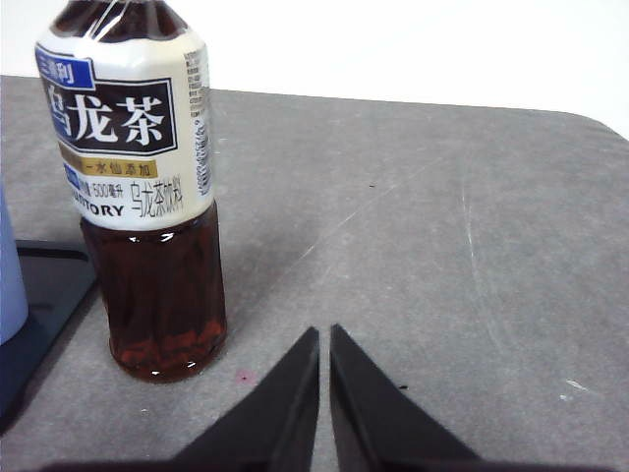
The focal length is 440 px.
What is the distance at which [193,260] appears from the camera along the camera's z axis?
210mm

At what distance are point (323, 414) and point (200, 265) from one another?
0.337 feet

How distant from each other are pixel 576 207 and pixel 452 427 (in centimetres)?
31.1

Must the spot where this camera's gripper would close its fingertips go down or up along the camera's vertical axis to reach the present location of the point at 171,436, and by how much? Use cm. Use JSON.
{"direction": "down", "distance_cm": 7.0}

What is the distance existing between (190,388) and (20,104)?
52.3 centimetres

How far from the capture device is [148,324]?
220 mm

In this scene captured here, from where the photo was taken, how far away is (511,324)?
0.303 meters

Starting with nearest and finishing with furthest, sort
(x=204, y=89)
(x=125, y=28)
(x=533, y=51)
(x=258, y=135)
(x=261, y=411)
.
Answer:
1. (x=261, y=411)
2. (x=125, y=28)
3. (x=204, y=89)
4. (x=258, y=135)
5. (x=533, y=51)

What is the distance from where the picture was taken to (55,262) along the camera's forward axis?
31.8 centimetres

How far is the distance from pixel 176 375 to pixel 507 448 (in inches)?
6.99

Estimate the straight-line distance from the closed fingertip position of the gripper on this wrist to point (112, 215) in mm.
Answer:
111

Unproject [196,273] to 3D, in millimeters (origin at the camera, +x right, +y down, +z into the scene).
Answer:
(-61, 19, 216)

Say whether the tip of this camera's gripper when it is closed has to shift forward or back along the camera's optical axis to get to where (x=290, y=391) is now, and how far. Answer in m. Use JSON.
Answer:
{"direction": "back", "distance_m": 0.037}

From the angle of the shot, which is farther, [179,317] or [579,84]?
[579,84]

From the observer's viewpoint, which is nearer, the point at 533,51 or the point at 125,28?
the point at 125,28

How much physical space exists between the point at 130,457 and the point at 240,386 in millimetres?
62

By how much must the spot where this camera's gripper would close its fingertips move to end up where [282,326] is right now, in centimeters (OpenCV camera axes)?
(-2.7, 3.0, 16.3)

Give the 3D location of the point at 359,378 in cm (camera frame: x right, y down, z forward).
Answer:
(0.7, 2.9, 9.0)

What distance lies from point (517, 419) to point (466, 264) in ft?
0.453

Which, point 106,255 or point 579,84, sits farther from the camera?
point 579,84

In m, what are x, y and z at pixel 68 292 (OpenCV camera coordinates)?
(-0.165, 0.038, 0.289)

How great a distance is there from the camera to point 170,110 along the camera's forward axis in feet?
0.547

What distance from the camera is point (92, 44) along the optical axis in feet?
0.493

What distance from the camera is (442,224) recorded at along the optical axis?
1.321 ft

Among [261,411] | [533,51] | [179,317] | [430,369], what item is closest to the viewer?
[261,411]

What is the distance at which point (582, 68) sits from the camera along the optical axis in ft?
2.156

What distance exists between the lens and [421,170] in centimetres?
49.5
